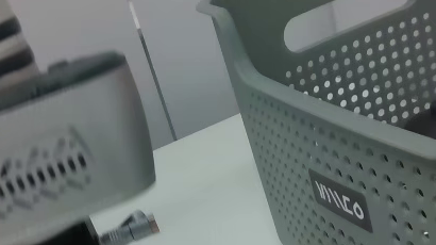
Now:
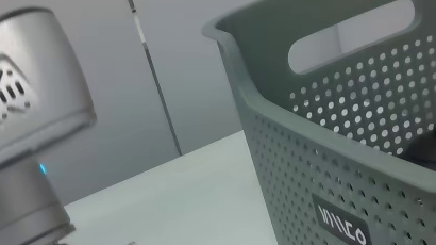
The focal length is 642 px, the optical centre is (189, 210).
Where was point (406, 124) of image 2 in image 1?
[403, 103]
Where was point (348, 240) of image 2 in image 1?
[345, 215]
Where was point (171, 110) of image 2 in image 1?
[166, 94]
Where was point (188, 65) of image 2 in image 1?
[183, 49]
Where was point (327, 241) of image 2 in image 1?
[324, 217]
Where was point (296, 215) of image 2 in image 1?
[292, 193]
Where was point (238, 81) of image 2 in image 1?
[234, 57]
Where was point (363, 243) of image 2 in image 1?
[360, 217]
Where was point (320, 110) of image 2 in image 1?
[316, 89]
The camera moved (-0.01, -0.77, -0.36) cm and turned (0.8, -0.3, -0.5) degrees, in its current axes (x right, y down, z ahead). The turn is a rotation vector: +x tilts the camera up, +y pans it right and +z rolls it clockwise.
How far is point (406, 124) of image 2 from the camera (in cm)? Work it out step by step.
In image 1: (403, 103)
Lens distortion: small
Without the rotation = (403, 103) rotated by (-0.8, 0.3, 0.5) degrees = (407, 114)
Parallax in y = 114 − 124 = -10 px
Pixels from centre = 114 − 210 = -96 px
Depth = (focal length × move down − pixels from centre × move ahead) / parallax = (642 × (-0.77) − (-96) × (-0.36)) / (-10) = (-494.34 − 34.56) / (-10) = -528.9 / (-10) = 52.9 cm
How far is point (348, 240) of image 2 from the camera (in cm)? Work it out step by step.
In image 1: (345, 215)
Lens distortion: small
Without the rotation = (345, 215) rotated by (-0.8, 0.3, 0.5) degrees = (349, 225)
Parallax in y = 225 − 240 = -15 px
Pixels from centre = 225 − 210 = 15 px
Depth = (focal length × move down − pixels from centre × move ahead) / parallax = (642 × (-0.77) − 15 × (-0.36)) / (-15) = (-494.34 − (-5.4)) / (-15) = -488.94 / (-15) = 32.6 cm
